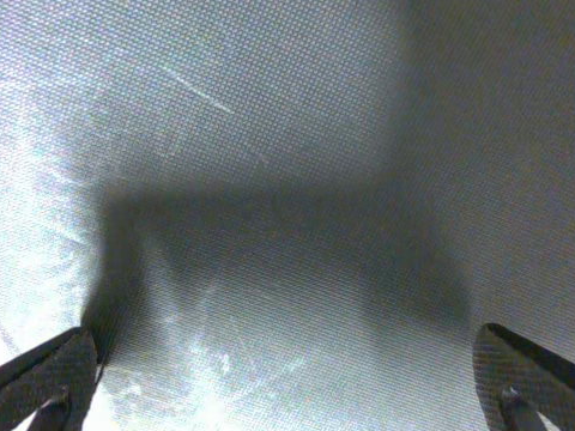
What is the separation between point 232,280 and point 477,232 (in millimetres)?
59

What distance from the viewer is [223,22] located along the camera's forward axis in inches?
3.18

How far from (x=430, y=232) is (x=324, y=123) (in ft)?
0.117

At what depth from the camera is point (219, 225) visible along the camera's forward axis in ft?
0.302

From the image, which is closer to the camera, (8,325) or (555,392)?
(555,392)

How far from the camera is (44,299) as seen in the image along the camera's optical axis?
9.6 cm

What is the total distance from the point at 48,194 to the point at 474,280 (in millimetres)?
104

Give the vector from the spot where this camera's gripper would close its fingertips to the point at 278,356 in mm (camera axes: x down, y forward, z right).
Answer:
(2, 7, 0)

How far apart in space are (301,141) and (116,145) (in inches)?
1.64

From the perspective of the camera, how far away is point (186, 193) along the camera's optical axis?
0.090 meters

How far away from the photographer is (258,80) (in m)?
0.084

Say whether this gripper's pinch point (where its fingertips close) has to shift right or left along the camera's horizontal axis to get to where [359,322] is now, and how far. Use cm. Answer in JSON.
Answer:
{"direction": "right", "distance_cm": 2.1}

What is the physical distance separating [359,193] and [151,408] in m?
0.080

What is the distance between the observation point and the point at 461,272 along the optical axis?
95 millimetres

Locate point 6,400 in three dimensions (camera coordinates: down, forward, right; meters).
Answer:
(0.033, 0.068, -0.051)

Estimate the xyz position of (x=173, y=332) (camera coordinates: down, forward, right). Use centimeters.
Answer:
(3.0, 9.9, -2.9)

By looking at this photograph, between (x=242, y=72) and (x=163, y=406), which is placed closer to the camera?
(x=242, y=72)

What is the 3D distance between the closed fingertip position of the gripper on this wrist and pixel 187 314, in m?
0.025

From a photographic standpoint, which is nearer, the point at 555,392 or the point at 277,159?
the point at 555,392

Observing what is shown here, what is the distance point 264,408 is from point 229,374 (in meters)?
0.015

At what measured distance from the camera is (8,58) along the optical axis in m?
0.081

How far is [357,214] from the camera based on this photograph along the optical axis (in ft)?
0.300

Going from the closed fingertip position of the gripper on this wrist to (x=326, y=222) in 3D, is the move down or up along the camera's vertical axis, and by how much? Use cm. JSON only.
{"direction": "up", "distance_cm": 3.3}

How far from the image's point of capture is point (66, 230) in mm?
91

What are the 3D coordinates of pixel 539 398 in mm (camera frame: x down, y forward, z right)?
(31, 68, 43)
